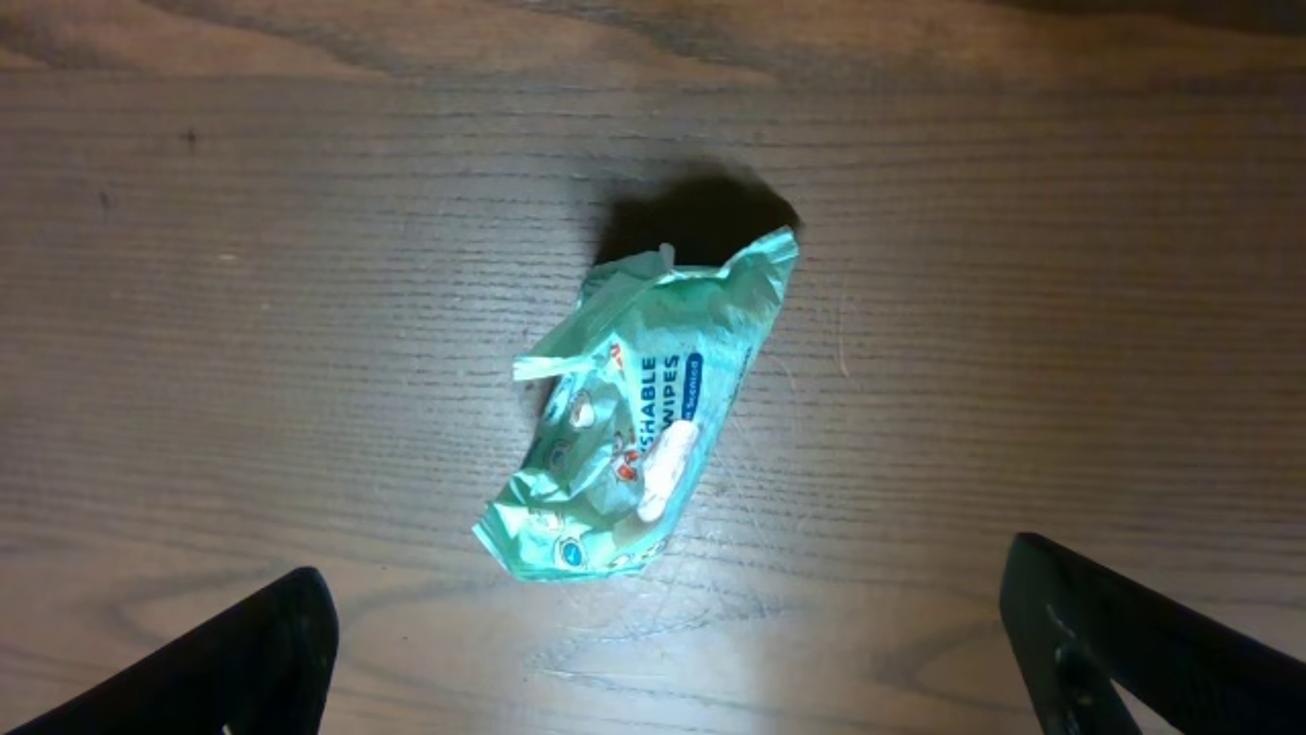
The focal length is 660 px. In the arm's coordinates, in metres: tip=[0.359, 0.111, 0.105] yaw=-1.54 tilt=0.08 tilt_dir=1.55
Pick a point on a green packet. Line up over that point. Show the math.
Green packet: pixel (656, 346)
Spot straight below the gripper: (672, 391)
Offset right in the picture ≈ -0.005 m
Offset up in the picture ≈ 0.011 m
Picture right, in the arm's axes = (cos(yaw), sin(yaw)) = (cos(-1.54), sin(-1.54)) = (0.031, -1.000)
Picture up, in the arm's axes = (-sin(yaw), cos(yaw)) = (1.000, 0.031)
Move = offset right × picture right + offset up × picture up = -0.005 × (0.031, -1.000) + 0.011 × (1.000, 0.031) = (0.011, 0.005) m
New position = tip + move = (0.359, 0.111) + (0.011, 0.005) = (0.370, 0.116) m
Distance to move = √(0.011² + 0.005²) = 0.012 m
Already lined up (within 0.02 m)? 0.012 < 0.02, so yes
